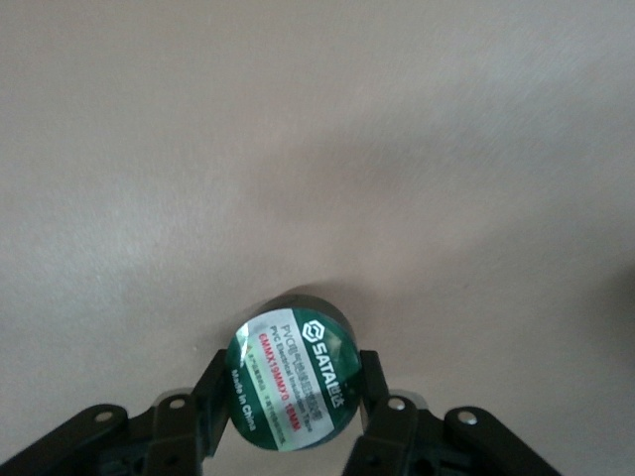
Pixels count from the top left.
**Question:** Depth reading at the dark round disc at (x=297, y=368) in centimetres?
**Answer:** 14.3 cm

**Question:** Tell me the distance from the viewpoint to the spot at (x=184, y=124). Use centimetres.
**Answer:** 15.5 cm

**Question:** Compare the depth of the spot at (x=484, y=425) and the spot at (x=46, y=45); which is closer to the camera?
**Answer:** the spot at (x=484, y=425)

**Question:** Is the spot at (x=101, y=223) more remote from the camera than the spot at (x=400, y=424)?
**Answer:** yes

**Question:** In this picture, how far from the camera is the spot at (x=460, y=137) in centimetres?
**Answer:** 15.6 cm

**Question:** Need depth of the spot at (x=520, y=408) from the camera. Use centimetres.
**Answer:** 17.0 cm

